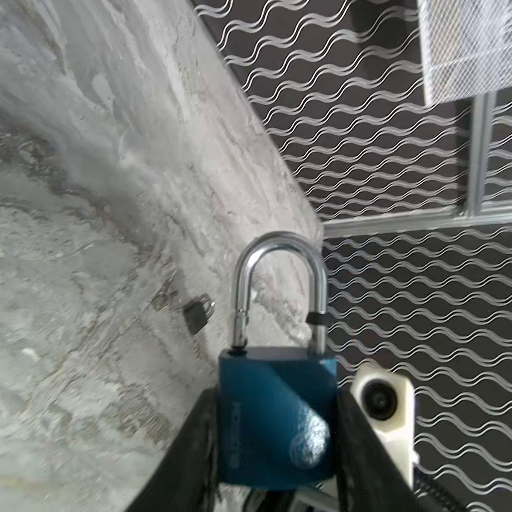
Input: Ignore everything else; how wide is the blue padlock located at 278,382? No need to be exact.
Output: 35 mm
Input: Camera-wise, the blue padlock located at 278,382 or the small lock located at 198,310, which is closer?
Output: the blue padlock
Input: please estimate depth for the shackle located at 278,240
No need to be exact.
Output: 94 mm
